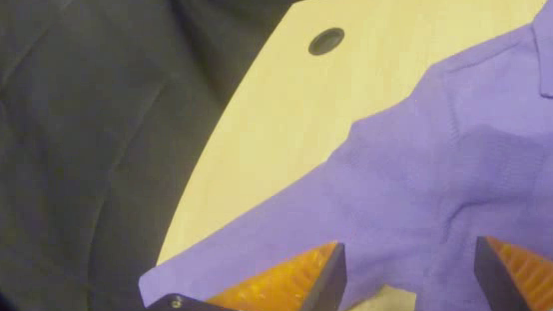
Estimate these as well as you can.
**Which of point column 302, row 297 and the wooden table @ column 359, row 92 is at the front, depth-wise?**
point column 302, row 297

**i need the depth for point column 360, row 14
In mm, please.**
432

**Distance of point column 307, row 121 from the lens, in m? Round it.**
0.37

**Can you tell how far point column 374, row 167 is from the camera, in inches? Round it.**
10

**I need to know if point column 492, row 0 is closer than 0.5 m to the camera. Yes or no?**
yes

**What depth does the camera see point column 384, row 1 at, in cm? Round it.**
42

